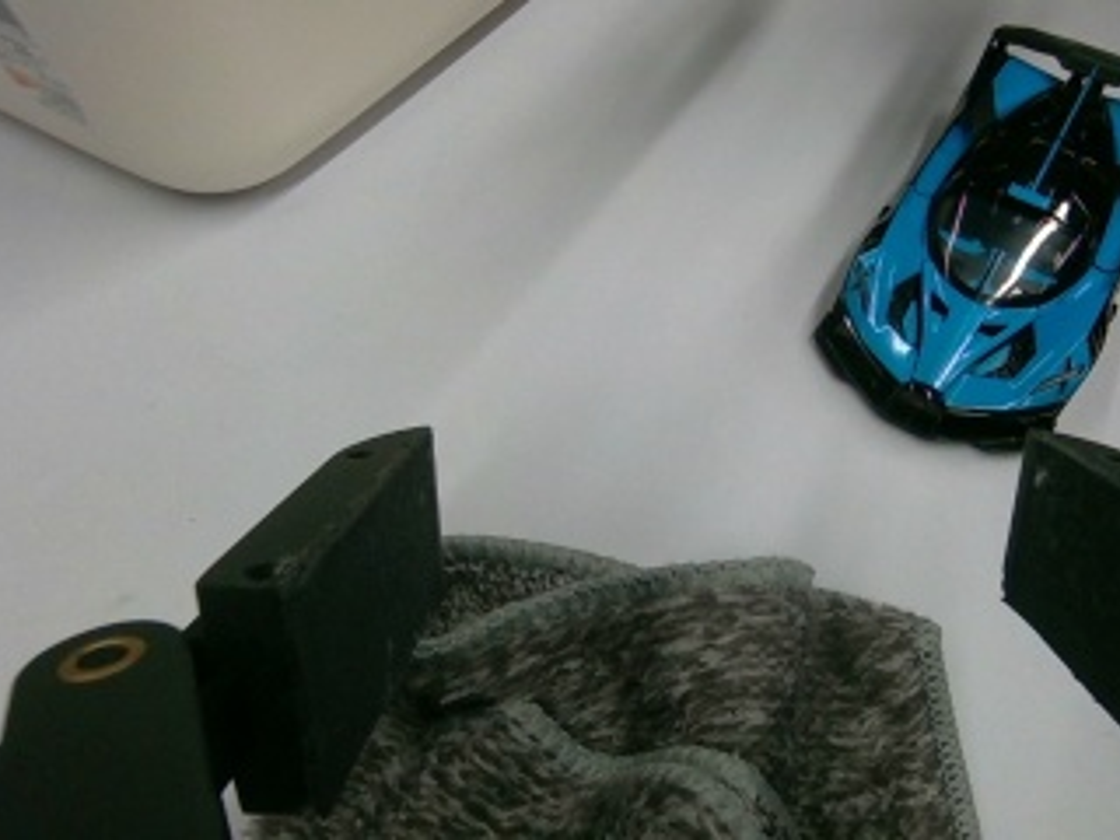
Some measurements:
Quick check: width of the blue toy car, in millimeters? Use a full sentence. In reality, the blue toy car is 63 millimetres wide.
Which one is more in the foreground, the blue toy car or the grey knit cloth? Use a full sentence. Checking the blue toy car against the grey knit cloth, the one with less depth is the grey knit cloth.
